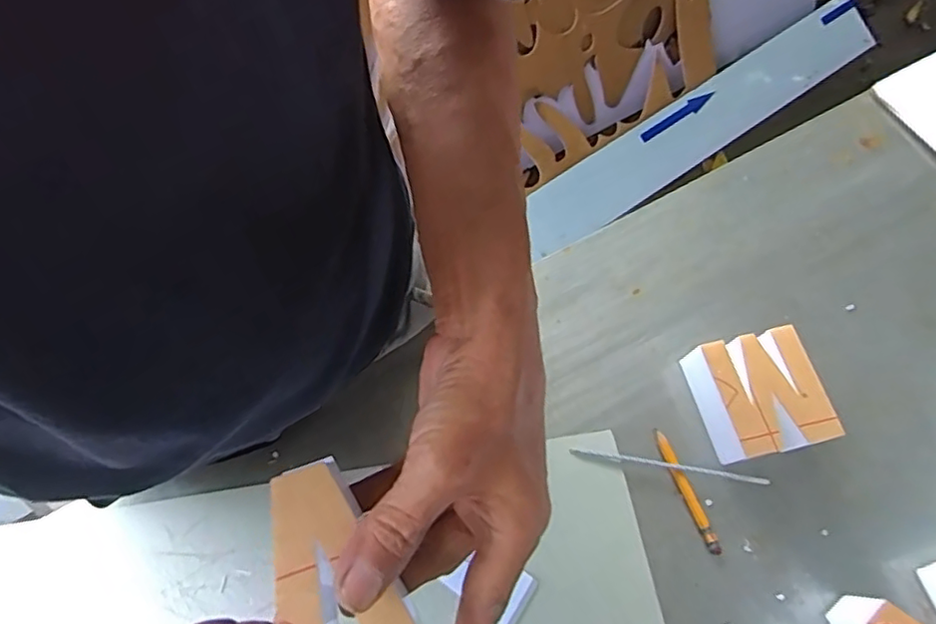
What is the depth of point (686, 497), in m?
0.431
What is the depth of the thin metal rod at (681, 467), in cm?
43.9
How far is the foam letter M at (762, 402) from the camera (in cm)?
44.2
